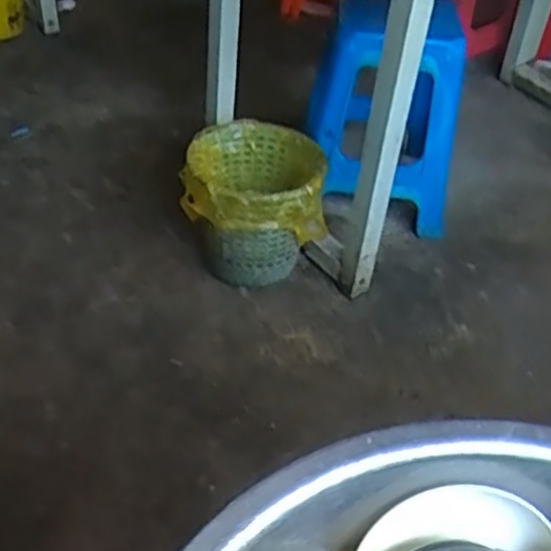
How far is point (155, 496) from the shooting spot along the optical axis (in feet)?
3.946

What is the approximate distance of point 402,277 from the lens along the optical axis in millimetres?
1714

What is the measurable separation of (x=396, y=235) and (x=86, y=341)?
81.9 centimetres

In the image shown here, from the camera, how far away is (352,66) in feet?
5.591

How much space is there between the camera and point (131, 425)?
1.316m

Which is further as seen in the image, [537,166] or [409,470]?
[537,166]

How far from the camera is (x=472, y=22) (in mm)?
2564

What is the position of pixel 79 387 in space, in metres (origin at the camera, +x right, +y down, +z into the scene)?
(-0.369, 0.212, 1.391)

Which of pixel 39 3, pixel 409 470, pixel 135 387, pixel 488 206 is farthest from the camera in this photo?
pixel 39 3

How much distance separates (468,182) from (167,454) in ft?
4.230

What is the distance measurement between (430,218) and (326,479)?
1410 mm

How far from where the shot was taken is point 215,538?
49.5 cm

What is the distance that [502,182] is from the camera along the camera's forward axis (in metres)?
2.177

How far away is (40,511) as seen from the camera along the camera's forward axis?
1196 mm

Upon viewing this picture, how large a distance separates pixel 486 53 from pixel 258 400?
1.716m

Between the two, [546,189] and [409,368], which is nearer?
[409,368]

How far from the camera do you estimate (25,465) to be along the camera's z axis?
126.2 centimetres

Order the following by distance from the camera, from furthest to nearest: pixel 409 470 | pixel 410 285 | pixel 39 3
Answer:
pixel 39 3 → pixel 410 285 → pixel 409 470

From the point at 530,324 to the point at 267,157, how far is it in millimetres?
690

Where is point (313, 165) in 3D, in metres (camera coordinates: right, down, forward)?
(0.086, -0.250, 1.703)

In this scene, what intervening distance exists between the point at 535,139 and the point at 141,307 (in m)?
1.375

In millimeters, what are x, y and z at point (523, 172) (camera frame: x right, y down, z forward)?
(719, -300, 2211)

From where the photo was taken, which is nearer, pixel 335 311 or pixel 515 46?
pixel 335 311
